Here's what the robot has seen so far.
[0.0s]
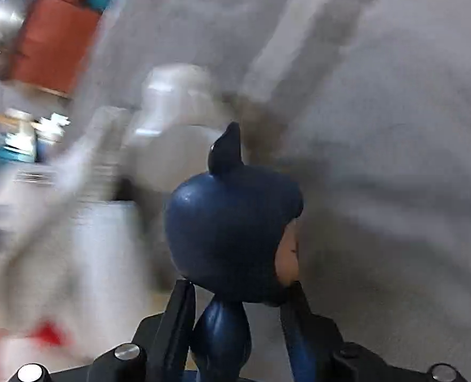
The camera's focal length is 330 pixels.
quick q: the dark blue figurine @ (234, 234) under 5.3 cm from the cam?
nope
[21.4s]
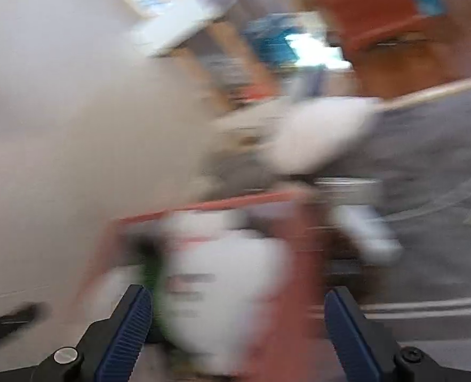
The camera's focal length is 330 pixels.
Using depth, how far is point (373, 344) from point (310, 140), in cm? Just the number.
43.7
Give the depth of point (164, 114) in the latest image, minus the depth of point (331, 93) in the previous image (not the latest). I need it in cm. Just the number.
55.4
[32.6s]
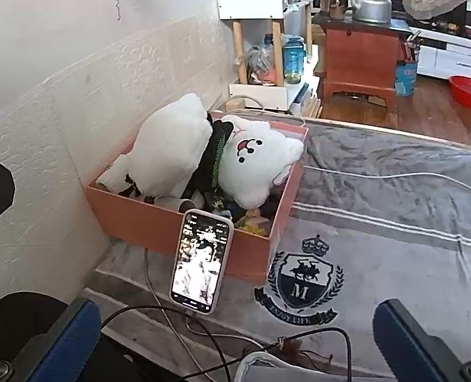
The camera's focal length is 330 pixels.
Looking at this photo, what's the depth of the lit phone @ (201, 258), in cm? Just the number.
45.3
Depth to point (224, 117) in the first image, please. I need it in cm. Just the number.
17.8
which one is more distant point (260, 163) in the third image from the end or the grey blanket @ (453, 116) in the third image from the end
point (260, 163) in the third image from the end
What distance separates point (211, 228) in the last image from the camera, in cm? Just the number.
44.8
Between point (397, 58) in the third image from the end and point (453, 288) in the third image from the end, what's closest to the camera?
point (453, 288) in the third image from the end
